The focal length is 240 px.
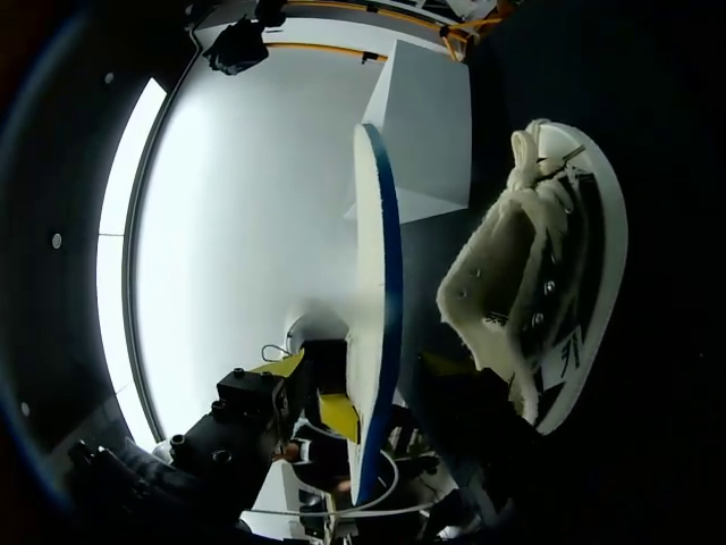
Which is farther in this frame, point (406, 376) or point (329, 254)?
point (329, 254)

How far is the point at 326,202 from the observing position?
1468 mm

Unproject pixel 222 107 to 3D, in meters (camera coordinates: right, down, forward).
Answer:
(-1.072, -1.231, 1.269)

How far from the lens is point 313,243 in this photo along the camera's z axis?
1.478m

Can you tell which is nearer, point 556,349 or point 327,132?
point 556,349

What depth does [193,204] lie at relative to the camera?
4.279 ft

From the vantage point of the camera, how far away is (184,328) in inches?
51.83

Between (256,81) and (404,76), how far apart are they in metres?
1.787

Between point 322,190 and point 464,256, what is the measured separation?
4.688 ft

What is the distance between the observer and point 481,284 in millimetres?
160

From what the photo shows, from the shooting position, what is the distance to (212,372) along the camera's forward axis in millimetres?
1380

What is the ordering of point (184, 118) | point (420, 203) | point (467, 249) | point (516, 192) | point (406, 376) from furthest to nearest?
point (184, 118) → point (406, 376) → point (420, 203) → point (467, 249) → point (516, 192)

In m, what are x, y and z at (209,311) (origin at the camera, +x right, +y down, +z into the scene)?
(-1.057, 0.287, 1.372)

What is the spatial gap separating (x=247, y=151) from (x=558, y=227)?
1.721 meters

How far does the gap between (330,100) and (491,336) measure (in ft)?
5.898

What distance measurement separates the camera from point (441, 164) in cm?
29.5

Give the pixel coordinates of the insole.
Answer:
[372, 284]

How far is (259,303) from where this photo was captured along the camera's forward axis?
1.441 m
